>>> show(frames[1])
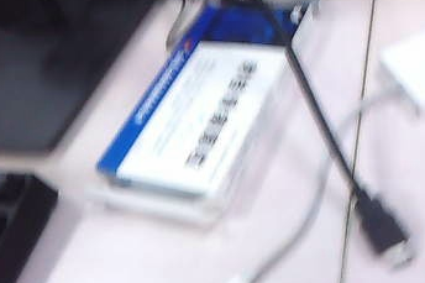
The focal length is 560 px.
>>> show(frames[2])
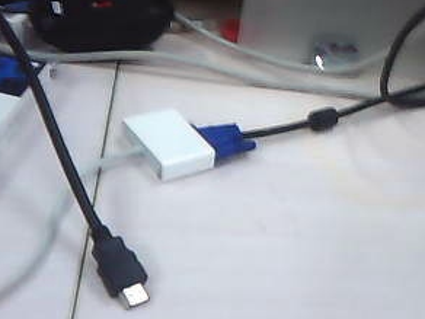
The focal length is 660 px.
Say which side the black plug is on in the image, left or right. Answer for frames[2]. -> left
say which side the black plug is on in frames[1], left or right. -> right
